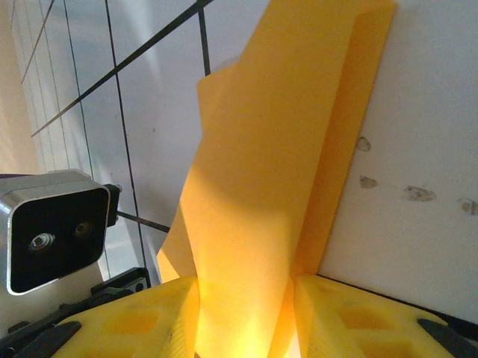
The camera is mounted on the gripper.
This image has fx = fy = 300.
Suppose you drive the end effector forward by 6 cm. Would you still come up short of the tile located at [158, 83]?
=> yep
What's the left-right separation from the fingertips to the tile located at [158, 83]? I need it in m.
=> left: 0.043
